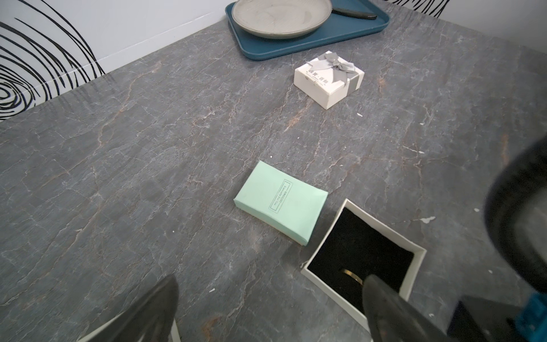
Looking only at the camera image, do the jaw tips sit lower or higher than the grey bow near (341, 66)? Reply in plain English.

The jaw tips are lower in the camera image.

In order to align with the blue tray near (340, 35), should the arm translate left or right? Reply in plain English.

Right for the blue tray near (340, 35).

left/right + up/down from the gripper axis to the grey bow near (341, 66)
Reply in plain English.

To line the gripper up with the grey bow near (341, 66) in its own frame, it should move 10.6 cm right and 9.1 cm up.

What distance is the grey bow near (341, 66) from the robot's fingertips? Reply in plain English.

The fingertips are 29.9 cm from the grey bow near (341, 66).

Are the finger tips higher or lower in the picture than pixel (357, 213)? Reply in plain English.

The finger tips are lower in the picture.

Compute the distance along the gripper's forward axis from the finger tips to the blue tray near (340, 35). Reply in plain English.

37.0 cm ahead.

